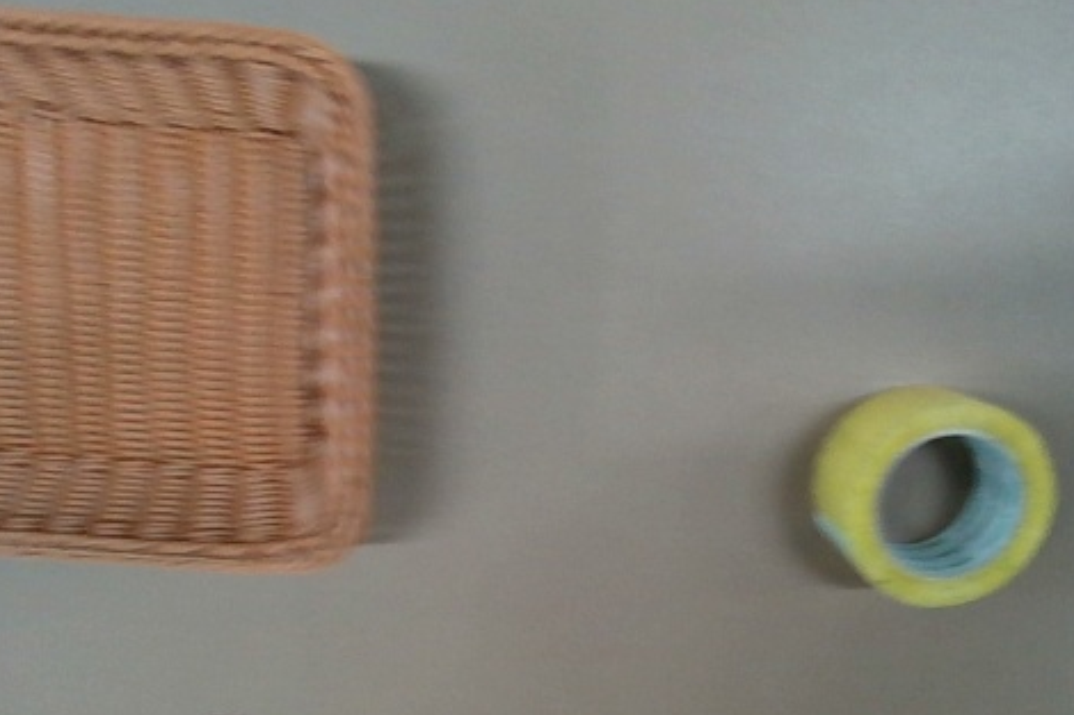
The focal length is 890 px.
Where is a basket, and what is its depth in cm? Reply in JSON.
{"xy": [83, 282], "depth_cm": 45.0}
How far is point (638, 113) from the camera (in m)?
0.446
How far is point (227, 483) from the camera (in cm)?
46.6
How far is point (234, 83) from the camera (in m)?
0.398
